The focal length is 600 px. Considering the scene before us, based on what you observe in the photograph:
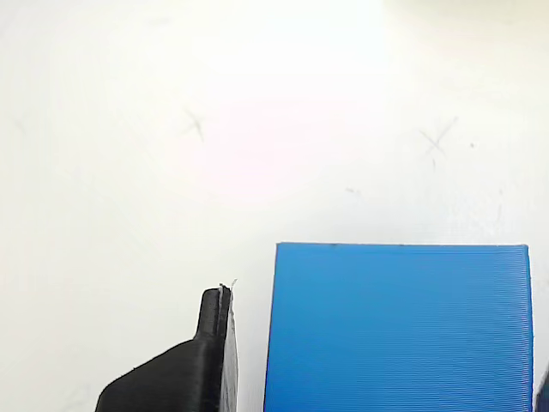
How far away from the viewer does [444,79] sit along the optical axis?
223 mm

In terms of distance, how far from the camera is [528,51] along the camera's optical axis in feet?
0.74

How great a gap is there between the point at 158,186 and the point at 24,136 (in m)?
0.07

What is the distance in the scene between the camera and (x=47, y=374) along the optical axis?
0.19 metres

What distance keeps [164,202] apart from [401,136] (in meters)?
0.09

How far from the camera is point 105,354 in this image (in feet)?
0.62

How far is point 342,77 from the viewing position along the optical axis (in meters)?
0.23

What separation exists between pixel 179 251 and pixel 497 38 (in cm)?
15.8

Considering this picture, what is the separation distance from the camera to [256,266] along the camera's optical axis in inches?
7.82

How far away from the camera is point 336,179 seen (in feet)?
0.69

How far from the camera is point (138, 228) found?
0.685ft

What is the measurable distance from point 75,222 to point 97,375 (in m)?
0.06

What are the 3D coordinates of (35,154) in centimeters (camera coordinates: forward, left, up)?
(22.9, 10.8, 2.3)

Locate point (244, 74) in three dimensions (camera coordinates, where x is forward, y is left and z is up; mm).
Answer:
(233, 18, 54)

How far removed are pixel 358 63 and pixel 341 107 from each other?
0.02 m

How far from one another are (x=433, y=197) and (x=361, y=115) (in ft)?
0.14

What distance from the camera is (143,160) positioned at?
0.22 m

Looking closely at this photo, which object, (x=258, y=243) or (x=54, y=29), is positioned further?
(x=54, y=29)

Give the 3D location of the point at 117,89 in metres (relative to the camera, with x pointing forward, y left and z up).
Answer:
(0.237, 0.073, 0.050)
